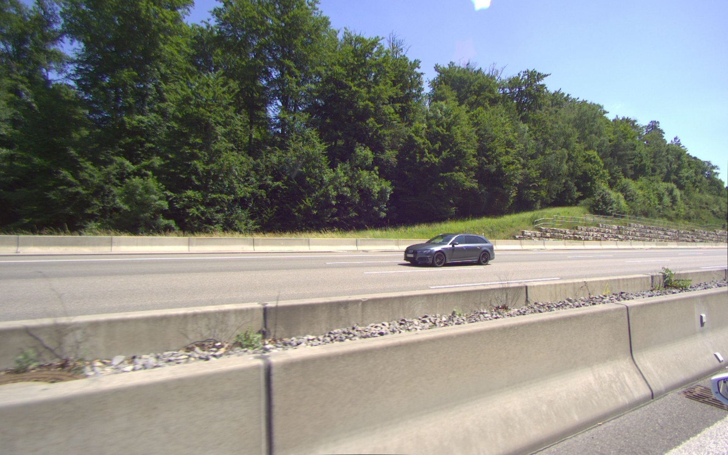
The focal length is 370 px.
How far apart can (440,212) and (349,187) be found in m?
11.7

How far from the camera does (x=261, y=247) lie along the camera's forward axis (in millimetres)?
22386

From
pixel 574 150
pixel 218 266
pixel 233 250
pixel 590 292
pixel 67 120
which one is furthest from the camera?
pixel 574 150

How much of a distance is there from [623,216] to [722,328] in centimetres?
6051

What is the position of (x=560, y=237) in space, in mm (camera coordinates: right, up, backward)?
(23102, -805, -44414)

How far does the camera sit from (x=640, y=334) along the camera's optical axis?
3.73 meters

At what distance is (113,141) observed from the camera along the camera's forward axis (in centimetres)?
3625

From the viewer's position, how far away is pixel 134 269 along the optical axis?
1191cm

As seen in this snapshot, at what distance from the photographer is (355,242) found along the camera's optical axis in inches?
1017

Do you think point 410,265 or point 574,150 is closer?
point 410,265

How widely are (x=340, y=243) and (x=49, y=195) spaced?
27234 mm

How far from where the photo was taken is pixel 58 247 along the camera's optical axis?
1762 centimetres

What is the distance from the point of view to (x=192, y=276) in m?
10.7

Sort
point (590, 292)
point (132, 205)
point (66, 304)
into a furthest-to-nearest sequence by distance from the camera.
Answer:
point (132, 205), point (66, 304), point (590, 292)

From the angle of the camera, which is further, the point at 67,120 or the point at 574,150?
the point at 574,150

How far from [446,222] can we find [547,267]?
24.9 metres

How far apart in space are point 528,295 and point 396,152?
136 ft

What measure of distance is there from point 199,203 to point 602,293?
3110cm

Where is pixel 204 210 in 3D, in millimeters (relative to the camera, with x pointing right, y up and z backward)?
(-13546, 1569, -31208)

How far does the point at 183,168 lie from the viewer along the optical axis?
1264 inches

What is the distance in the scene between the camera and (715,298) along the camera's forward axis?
476cm

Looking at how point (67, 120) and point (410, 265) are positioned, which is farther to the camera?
point (67, 120)

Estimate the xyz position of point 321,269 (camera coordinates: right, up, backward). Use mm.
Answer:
(-1579, -1316, -12990)
